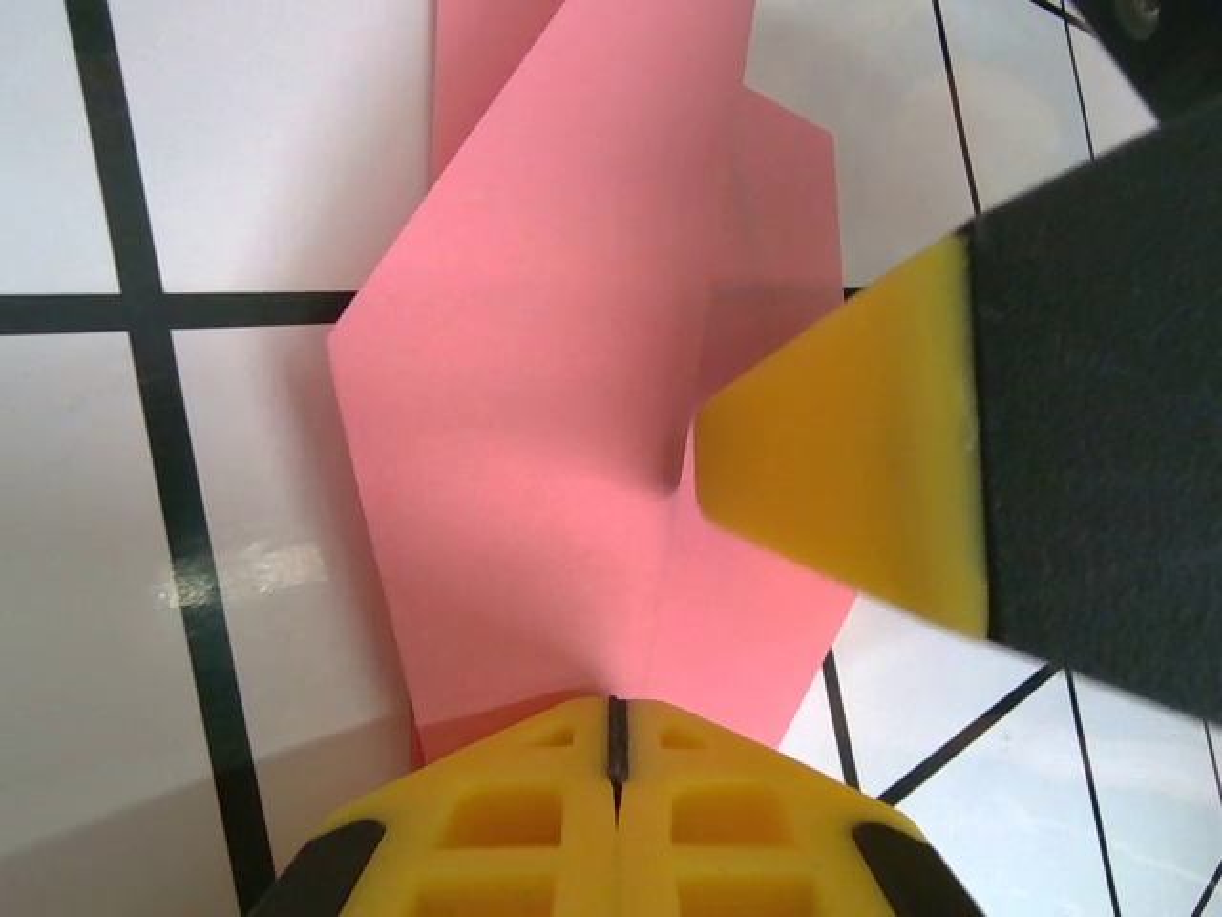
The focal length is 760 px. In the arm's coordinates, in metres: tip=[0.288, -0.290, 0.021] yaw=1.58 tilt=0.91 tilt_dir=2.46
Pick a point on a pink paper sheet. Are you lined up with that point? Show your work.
Pink paper sheet: at (554, 421)
Going straight down, the gripper lands at: (558, 725)
Gap right in the image ≈ -0.010 m
Gap up in the image ≈ 0.040 m
Image right, in the arm's axes = (cos(yaw), sin(yaw)) = (cos(1.58), sin(1.58)) = (-0.009, 1.000)
Image up, in the arm's axes = (-sin(yaw), cos(yaw)) = (-1.000, -0.009)
Move = gap right * image right + gap up * image up = -0.010 * (-0.009, 1.000) + 0.040 * (-1.000, -0.009) = (-0.040, -0.010) m
Goal = tip + move = (0.288, -0.290) + (-0.040, -0.010) = (0.248, -0.300) m
Length of the move = sqrt((-0.040)^2 + (-0.010)^2) = 0.041 m
Lined up (within 0.02 m)? 0.041 >= 0.02, so no
